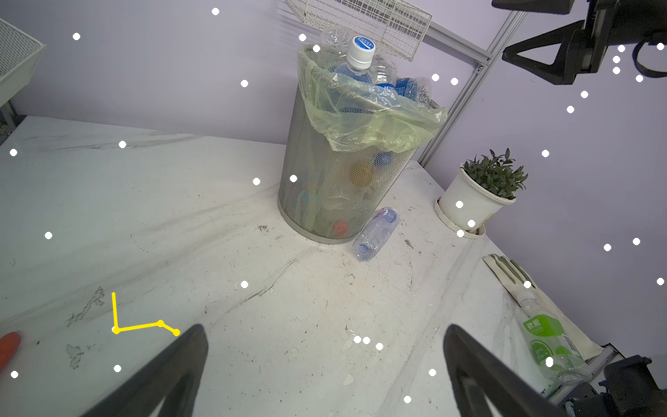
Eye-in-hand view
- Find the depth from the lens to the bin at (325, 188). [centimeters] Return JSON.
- {"estimate_cm": 40.1}
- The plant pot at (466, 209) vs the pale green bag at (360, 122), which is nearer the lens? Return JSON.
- {"estimate": "pale green bag"}
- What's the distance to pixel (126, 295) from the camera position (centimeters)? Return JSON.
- {"estimate_cm": 31.2}
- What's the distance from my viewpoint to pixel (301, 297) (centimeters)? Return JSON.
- {"estimate_cm": 39.0}
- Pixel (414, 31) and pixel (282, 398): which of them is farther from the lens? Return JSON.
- {"estimate": "pixel (414, 31)"}
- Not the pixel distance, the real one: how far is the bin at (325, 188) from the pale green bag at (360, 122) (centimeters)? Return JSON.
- {"estimate_cm": 13.2}
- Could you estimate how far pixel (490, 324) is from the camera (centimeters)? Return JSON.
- {"estimate_cm": 48.7}
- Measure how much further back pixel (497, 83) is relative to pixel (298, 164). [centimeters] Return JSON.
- {"estimate_cm": 36.9}
